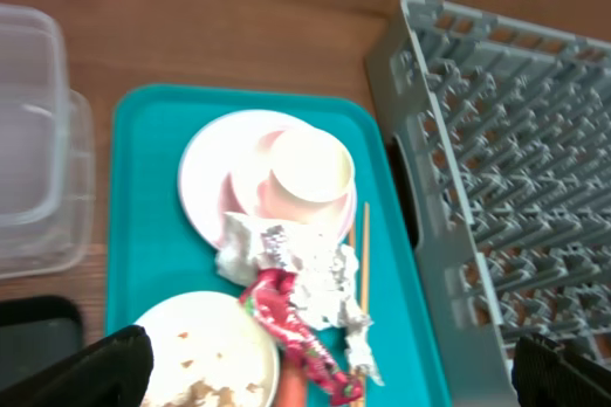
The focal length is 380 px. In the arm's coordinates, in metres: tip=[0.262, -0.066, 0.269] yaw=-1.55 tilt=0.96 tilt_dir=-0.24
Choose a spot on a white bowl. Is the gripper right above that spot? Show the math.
White bowl: pixel (206, 315)
Going straight down, the gripper lands at: (224, 380)
Error right in the picture ≈ -0.021 m
Error up in the picture ≈ 0.051 m
Picture right, in the arm's axes = (cos(yaw), sin(yaw)) = (cos(-1.55), sin(-1.55)) = (0.021, -1.000)
Picture up, in the arm's axes = (-sin(yaw), cos(yaw)) = (1.000, 0.021)
Move = error right · picture right + error up · picture up = -0.021 · (0.021, -1.000) + 0.051 · (1.000, 0.021) = (0.051, 0.022) m
Target = tip + move = (0.262, -0.066) + (0.051, 0.022) = (0.313, -0.044) m
Length of the move = √(0.051² + 0.022²) = 0.056 m
Lined up (within 0.02 m)? 0.056 ≥ 0.02, so no
